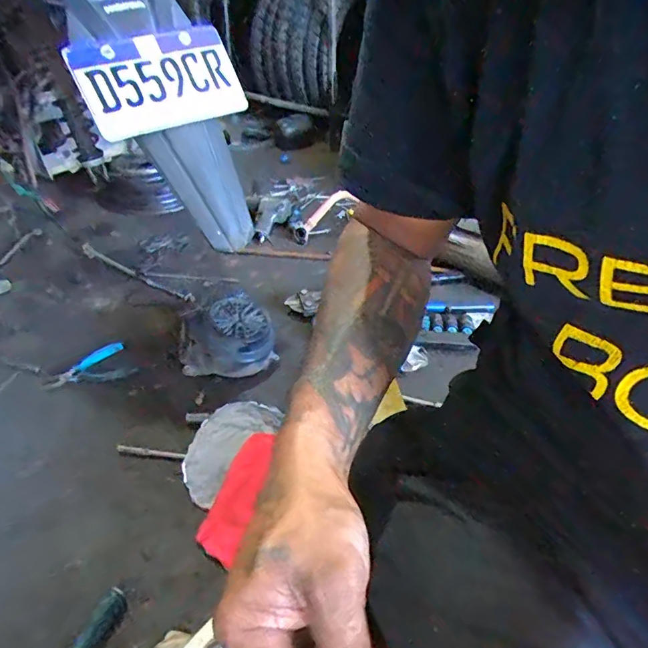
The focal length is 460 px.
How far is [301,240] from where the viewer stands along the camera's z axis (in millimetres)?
1247

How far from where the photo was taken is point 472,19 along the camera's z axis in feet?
0.885

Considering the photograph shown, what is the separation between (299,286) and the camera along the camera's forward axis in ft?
3.709

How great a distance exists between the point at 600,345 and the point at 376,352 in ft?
0.434

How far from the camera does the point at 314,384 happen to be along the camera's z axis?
28.1 centimetres

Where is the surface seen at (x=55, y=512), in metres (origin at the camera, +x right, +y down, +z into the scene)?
(-0.350, 0.246, 0.606)

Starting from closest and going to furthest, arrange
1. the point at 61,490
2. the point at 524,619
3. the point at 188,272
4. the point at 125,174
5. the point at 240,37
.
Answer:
the point at 524,619 → the point at 61,490 → the point at 188,272 → the point at 125,174 → the point at 240,37

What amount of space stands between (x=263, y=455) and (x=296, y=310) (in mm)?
378

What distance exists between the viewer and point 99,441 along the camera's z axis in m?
0.690

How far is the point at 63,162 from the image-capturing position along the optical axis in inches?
46.05

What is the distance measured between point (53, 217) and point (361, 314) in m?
1.007

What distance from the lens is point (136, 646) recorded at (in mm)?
502

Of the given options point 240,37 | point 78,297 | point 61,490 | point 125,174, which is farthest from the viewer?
point 240,37

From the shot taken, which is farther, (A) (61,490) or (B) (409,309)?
(A) (61,490)

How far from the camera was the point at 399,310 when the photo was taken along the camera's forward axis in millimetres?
342

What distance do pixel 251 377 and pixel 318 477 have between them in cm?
62.0

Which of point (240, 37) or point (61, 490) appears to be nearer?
point (61, 490)

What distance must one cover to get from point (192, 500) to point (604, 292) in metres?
0.578

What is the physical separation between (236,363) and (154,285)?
38.3 centimetres

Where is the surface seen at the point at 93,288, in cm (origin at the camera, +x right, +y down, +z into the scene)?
(-50.3, -7.7, 101.5)

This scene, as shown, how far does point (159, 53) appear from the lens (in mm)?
664

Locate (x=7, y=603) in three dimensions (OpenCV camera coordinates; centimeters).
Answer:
(-36.1, 31.9, 53.1)

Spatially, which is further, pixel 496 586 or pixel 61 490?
pixel 61 490
